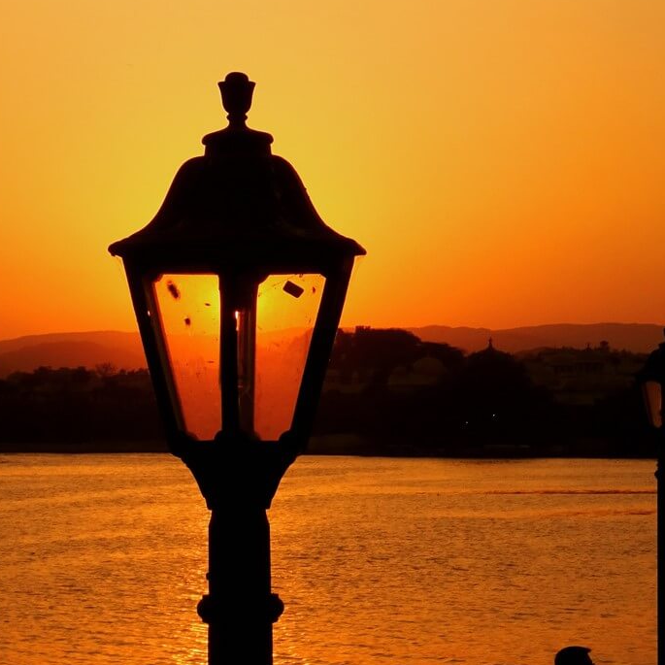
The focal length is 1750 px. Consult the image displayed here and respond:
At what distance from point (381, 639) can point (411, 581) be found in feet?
66.9

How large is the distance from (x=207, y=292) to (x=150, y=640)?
161 feet

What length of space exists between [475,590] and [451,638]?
634 inches

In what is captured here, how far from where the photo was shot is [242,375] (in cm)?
507

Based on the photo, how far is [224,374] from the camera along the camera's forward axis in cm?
503

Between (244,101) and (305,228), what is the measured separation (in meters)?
0.59

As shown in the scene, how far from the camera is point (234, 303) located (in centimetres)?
504

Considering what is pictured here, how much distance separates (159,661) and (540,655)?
1057cm

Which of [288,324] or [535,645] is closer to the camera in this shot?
[288,324]

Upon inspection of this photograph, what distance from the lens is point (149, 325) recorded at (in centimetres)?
513

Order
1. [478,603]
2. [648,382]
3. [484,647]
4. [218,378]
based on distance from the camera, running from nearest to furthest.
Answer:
1. [218,378]
2. [648,382]
3. [484,647]
4. [478,603]

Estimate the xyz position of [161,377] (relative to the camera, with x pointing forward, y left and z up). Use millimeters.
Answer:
(5126, 500, -131)

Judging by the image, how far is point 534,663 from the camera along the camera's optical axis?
47.6 meters

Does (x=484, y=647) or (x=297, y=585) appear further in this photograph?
(x=297, y=585)

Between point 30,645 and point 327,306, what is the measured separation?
4903 centimetres

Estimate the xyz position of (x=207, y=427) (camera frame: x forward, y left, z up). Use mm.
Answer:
(5146, 367, -279)

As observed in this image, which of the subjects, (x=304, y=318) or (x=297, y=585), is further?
(x=297, y=585)

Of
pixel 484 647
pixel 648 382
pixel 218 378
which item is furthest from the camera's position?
pixel 484 647

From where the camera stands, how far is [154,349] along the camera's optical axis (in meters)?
5.10

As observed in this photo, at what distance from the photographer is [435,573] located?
77.6m

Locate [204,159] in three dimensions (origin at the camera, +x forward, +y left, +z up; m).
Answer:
(5.34, 0.39, 0.53)

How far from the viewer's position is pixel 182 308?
508 cm

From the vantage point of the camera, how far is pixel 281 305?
5.07 m
